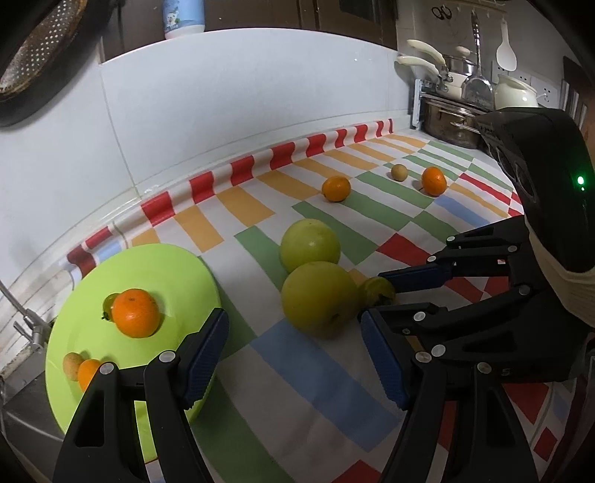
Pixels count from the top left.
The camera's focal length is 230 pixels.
Where in the image can you see a lime plate? Answer: (169, 268)
